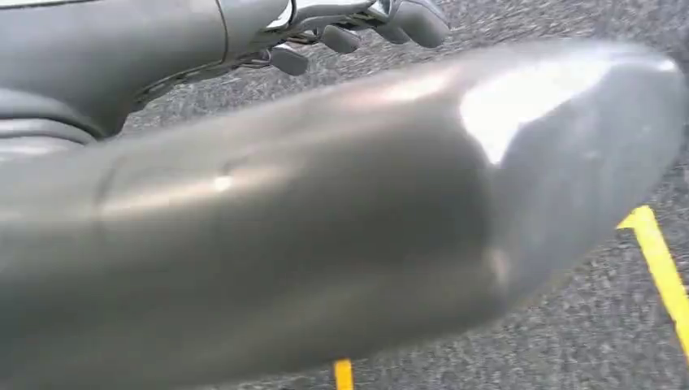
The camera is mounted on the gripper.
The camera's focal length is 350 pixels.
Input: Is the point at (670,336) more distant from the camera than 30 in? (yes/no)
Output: No.
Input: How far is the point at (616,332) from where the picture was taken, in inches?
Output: 16.0 in.
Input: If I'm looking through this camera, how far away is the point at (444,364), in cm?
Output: 46.1 cm.
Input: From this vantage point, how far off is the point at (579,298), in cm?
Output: 42.2 cm.
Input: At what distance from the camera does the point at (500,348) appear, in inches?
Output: 17.5 in.
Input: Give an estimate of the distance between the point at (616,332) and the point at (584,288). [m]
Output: 0.059 m.
